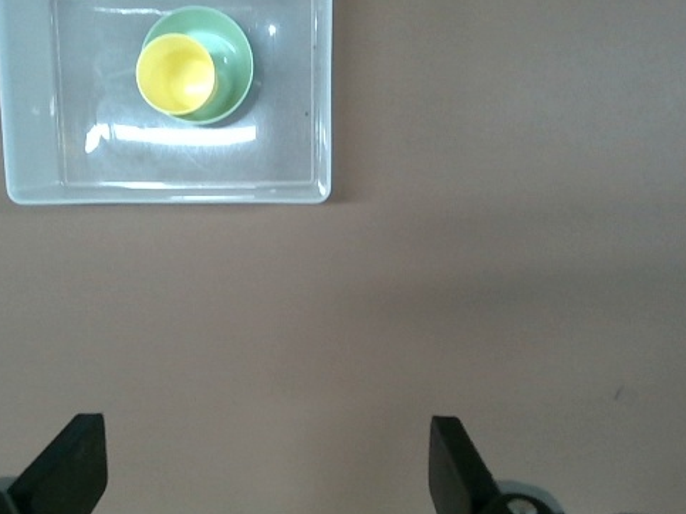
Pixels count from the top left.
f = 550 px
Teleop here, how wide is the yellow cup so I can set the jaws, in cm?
7.6 cm
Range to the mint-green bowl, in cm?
60.6 cm
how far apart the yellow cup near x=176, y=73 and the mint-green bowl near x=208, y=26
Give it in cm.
9.1 cm
